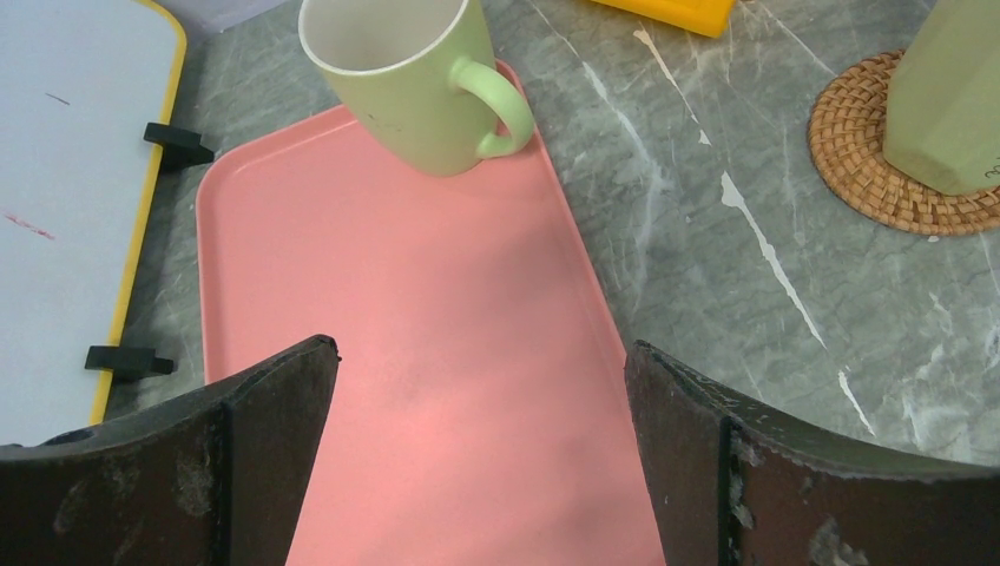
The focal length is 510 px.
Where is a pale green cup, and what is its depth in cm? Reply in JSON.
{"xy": [439, 61], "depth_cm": 21.2}
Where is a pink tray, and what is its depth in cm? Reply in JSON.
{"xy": [477, 471], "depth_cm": 24.6}
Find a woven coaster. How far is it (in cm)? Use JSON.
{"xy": [897, 201], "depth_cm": 24.2}
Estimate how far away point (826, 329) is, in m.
0.235
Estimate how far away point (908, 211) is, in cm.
23.9
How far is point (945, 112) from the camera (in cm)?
19.4
